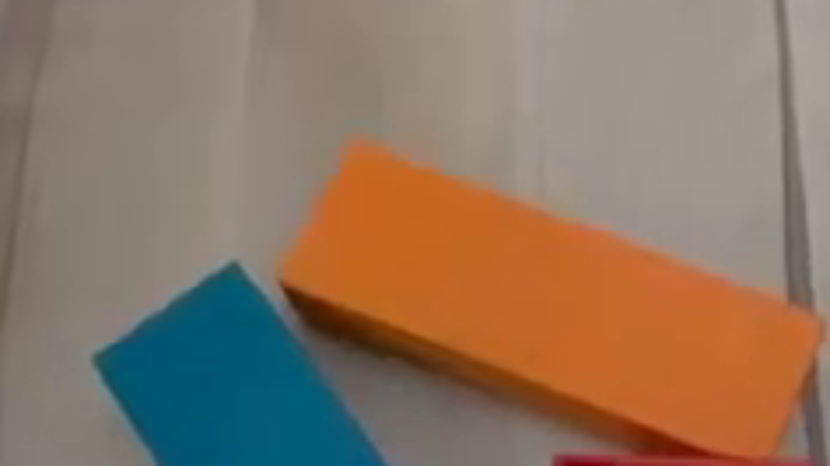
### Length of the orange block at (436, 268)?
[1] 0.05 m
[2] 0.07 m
2

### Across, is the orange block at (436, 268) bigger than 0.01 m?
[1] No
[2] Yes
2

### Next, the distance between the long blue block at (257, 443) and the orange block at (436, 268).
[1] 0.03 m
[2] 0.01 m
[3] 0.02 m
1

